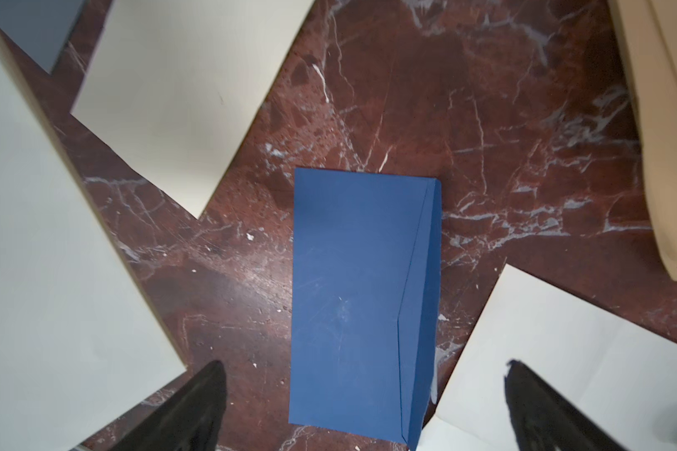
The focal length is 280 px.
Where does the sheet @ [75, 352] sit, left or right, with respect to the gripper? left
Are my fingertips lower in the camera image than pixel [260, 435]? no
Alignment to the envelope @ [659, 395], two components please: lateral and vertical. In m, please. right 0.220 / down 0.119
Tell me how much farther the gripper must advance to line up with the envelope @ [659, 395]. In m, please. 0.069
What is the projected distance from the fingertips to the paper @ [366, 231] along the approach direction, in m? 0.132
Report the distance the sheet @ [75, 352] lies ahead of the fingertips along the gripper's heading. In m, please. 0.022
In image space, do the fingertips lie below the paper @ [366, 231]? yes
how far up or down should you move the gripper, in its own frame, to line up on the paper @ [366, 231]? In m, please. down 0.024
